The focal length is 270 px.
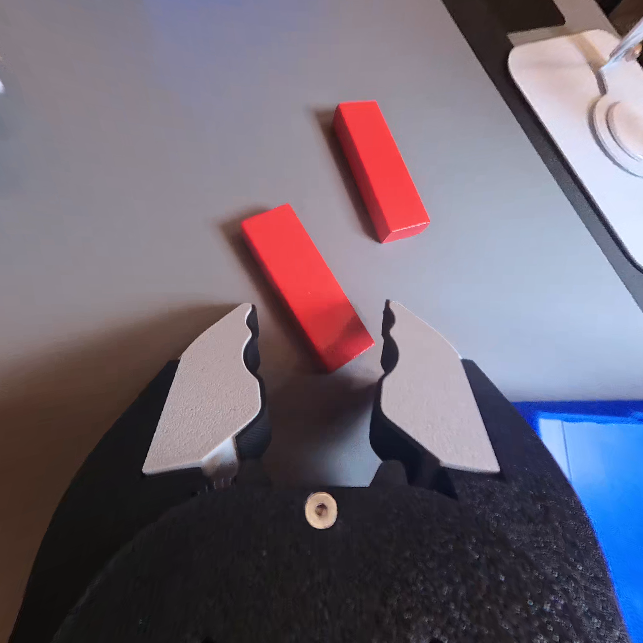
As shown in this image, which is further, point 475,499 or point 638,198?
point 638,198

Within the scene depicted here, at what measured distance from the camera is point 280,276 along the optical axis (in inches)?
5.41

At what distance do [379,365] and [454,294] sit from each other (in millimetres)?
71

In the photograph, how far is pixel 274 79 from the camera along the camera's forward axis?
182 millimetres

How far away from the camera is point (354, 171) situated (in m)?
0.174

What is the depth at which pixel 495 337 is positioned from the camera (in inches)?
6.79

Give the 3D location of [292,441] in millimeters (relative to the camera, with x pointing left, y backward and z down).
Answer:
(15, -136, 60)

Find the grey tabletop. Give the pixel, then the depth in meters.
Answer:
[139, 139], 0.154 meters

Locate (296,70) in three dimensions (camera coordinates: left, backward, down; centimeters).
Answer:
(1.7, -18.6, -17.3)

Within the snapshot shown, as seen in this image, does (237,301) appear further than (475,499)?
Yes

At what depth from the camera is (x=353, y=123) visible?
0.167 metres

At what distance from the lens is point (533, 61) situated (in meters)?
0.235

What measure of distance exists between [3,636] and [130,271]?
5.91 inches

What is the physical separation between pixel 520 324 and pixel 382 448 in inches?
6.25

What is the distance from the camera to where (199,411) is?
0.239 ft

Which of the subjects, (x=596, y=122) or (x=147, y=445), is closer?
(x=147, y=445)

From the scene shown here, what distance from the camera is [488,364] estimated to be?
167 mm

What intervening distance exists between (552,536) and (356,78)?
0.261 metres
